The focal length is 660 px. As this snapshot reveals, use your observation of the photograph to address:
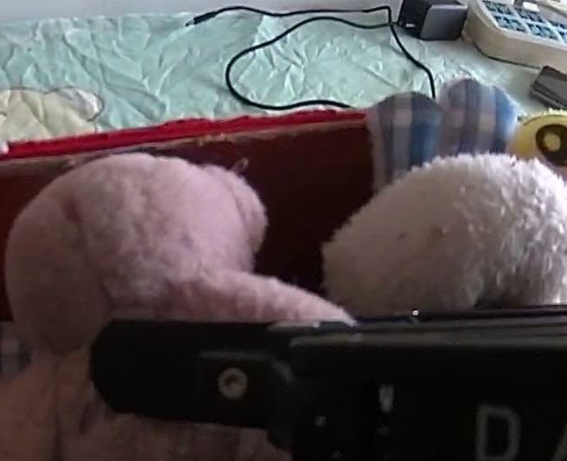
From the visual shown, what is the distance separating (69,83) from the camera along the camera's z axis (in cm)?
47.3

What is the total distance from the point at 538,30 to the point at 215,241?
619mm

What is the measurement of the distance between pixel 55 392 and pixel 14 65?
43.3 centimetres

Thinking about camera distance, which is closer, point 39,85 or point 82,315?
point 82,315

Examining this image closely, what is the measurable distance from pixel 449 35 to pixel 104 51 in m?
0.35

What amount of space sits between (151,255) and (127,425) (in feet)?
0.12

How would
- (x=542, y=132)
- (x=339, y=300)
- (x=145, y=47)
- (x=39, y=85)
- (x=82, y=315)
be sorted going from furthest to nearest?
(x=145, y=47) → (x=39, y=85) → (x=542, y=132) → (x=339, y=300) → (x=82, y=315)

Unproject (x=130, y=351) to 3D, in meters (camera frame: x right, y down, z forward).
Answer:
(-0.025, 0.020, 0.106)

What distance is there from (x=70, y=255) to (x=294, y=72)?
0.43m

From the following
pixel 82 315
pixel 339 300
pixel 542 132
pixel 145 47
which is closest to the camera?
pixel 82 315

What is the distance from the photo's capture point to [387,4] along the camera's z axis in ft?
2.22

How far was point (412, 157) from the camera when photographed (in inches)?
8.77

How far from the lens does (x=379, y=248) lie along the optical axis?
16.9cm

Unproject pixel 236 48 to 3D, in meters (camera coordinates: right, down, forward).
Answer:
(-0.037, -0.158, 0.554)

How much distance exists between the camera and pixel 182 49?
0.54 m

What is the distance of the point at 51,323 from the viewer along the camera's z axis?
5.37 inches

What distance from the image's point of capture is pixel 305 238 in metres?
0.26

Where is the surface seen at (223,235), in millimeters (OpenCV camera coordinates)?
(-14, 1, 151)

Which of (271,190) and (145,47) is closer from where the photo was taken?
(271,190)

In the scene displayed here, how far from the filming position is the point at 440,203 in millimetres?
164

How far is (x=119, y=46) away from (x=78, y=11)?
0.248 feet

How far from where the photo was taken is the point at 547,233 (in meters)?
0.16

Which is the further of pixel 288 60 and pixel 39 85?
pixel 288 60
